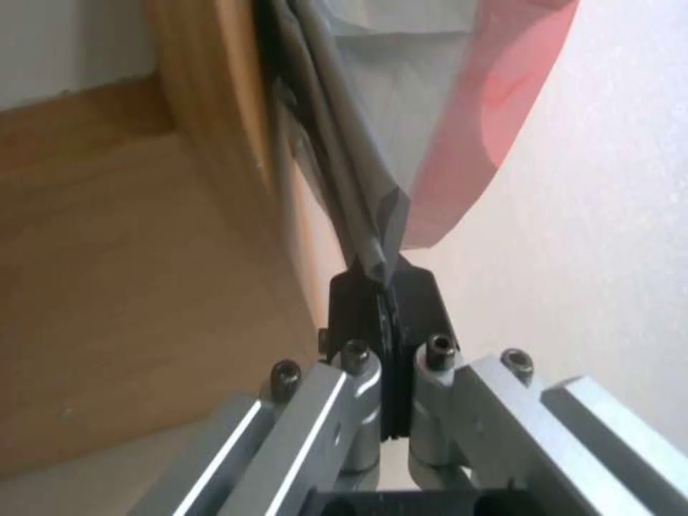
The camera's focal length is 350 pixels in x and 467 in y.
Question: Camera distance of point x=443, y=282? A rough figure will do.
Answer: about 39 centimetres

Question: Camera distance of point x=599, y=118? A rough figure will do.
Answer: about 45 centimetres

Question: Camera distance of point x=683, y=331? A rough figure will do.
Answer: about 38 centimetres

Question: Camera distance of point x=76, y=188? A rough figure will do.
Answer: about 8 centimetres

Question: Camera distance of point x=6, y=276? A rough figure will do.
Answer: about 10 centimetres

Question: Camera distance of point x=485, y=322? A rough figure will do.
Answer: about 38 centimetres

